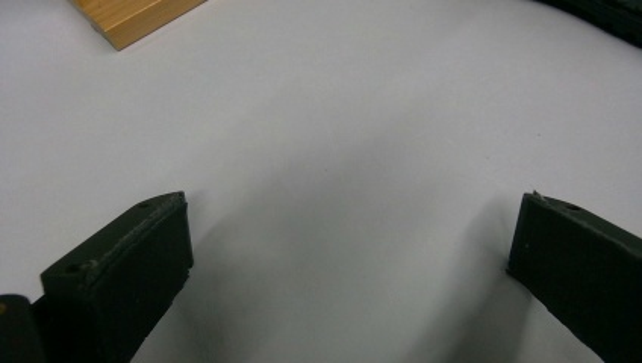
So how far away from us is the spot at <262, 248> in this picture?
10.3cm.
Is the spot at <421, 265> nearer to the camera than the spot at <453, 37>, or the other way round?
The spot at <421, 265>.
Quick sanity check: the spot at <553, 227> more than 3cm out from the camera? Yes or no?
Yes.
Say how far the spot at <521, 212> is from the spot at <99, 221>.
12.5cm.
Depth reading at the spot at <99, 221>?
10.7cm.
